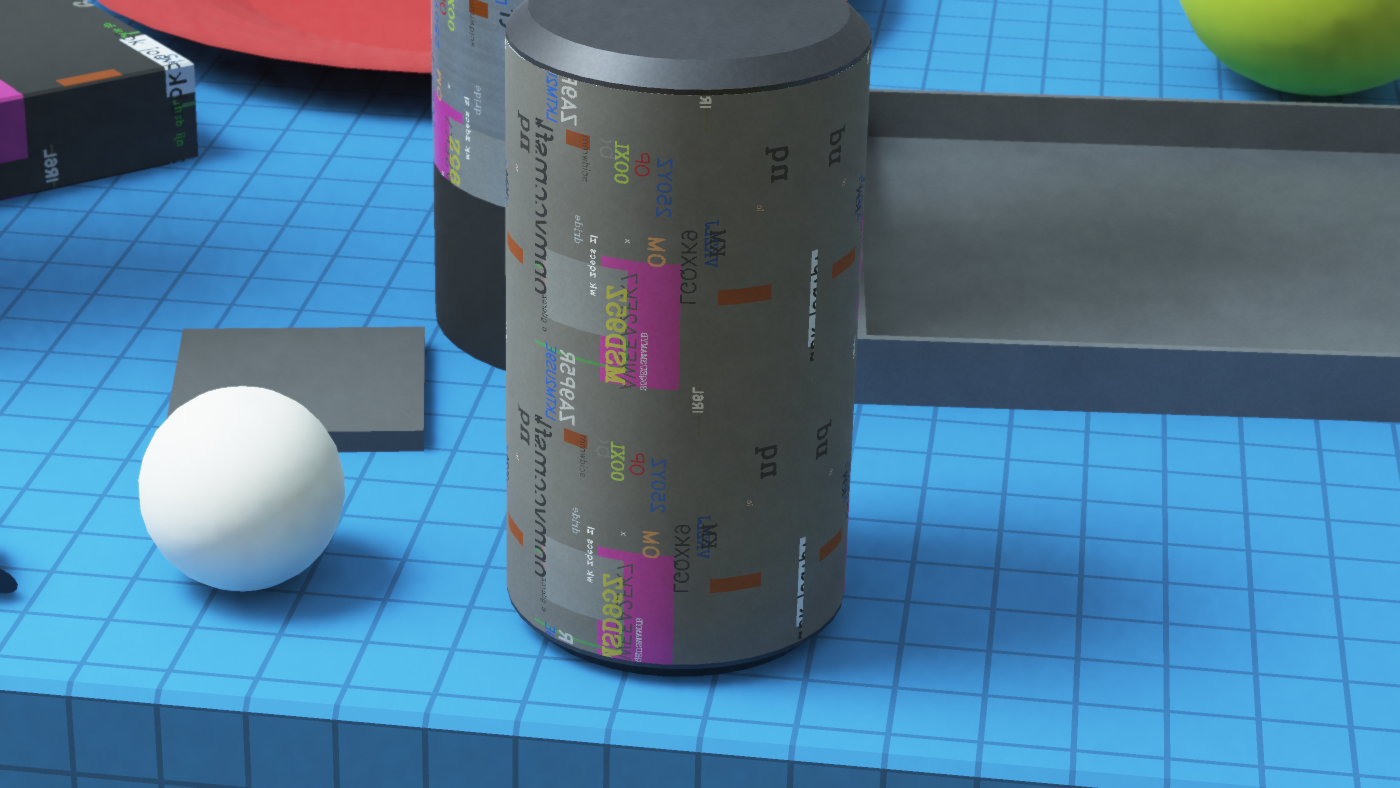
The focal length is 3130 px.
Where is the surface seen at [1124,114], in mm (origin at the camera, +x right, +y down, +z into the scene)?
(114, -75, 841)

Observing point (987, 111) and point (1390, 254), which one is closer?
point (1390, 254)

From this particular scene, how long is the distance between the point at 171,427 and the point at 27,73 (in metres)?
0.234

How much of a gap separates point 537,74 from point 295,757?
5.34 inches

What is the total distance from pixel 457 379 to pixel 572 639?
132 millimetres

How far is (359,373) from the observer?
2.282 feet

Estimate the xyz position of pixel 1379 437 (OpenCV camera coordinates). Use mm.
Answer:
(150, 10, 690)

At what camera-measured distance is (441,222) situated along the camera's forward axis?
0.717 m

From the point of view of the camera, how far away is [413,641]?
0.598 meters

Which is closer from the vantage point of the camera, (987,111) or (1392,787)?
(1392,787)

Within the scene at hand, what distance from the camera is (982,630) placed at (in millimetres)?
607

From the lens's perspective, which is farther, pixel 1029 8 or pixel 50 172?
pixel 1029 8

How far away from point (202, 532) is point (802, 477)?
115 mm

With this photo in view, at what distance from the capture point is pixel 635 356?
1.826 feet

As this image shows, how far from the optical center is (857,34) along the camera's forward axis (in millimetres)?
557

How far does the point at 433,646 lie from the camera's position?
0.596m

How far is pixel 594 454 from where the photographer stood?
56.8 centimetres
